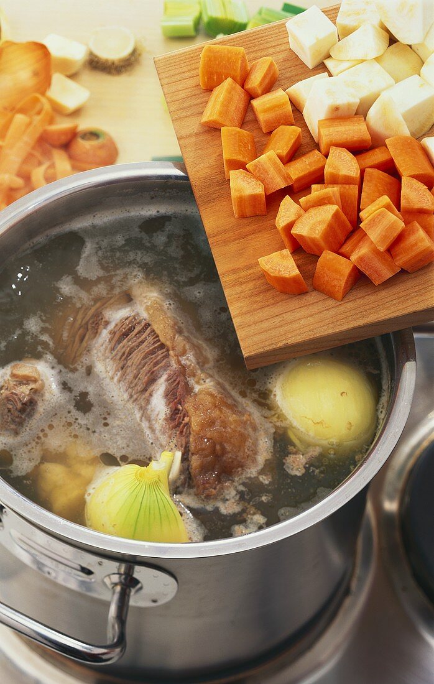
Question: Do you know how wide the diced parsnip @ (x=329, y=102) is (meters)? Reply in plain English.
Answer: I'd put it at 0.021 metres.

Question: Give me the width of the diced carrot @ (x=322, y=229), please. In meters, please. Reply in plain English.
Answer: Approximately 0.022 metres.

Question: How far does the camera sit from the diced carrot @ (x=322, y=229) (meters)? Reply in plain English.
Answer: Depth: 0.472 metres.

